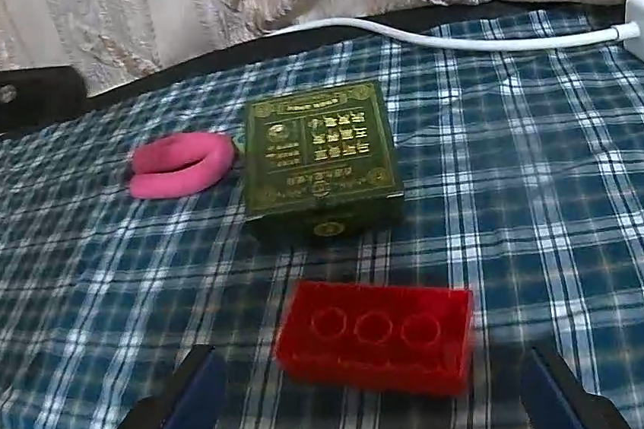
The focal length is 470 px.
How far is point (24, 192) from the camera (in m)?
0.33
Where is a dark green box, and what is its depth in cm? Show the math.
Location: (320, 171)
Endpoints: (244, 178), (394, 150)
Size in pixels = sqrt((394 - 244)**2 + (178 - 150)**2) = 153 px
True size ~ 6.4 cm
Depth = focal length * true size / size in pixels = 470 * 6.4 / 153 = 19.7 cm
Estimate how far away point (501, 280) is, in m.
0.18
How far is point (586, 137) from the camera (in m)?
0.22
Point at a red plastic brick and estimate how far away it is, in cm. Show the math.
Location: (358, 335)
Endpoints: (279, 332), (469, 343)
Size in pixels = sqrt((469 - 279)**2 + (343 - 332)**2) = 190 px
True size ~ 6.5 cm
Depth = focal length * true size / size in pixels = 470 * 6.5 / 190 = 16.1 cm
